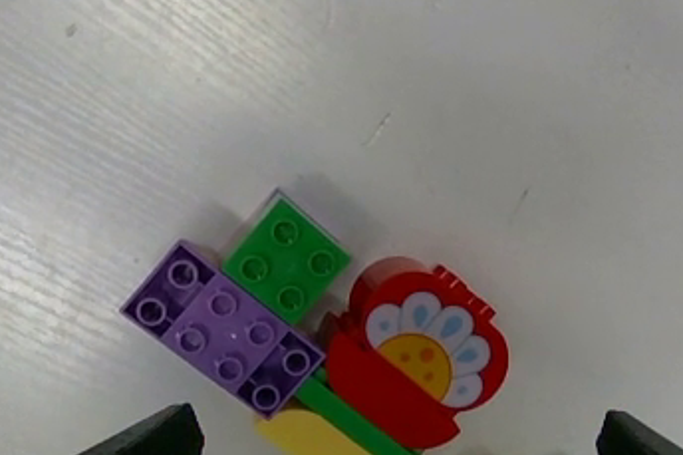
In the camera view, does sliding the purple brick at (183, 273) away from the green brick at (290, 259) mean moving it right or left?
a. left
b. right
=> a
If this image were projected onto a thin screen and watched from behind the screen, would the purple brick at (183, 273) appear to the right or left of the green brick at (290, 259)?
a. left
b. right
=> b
